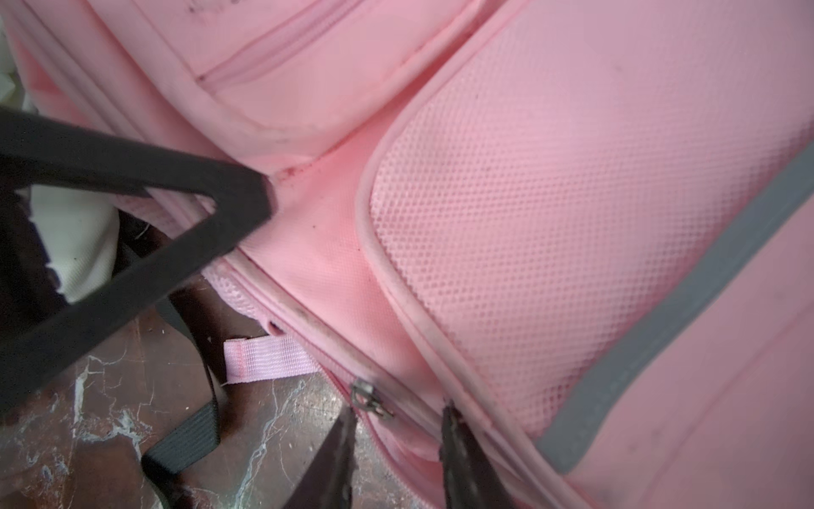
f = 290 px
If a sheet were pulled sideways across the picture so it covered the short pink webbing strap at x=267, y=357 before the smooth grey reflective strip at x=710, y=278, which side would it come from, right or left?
left

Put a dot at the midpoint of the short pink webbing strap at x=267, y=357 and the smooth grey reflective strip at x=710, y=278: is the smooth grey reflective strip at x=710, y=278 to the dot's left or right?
right

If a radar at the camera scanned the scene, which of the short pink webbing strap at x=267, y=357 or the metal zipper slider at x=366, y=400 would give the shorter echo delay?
the metal zipper slider

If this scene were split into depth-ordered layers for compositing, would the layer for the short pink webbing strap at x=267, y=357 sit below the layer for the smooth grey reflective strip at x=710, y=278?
yes

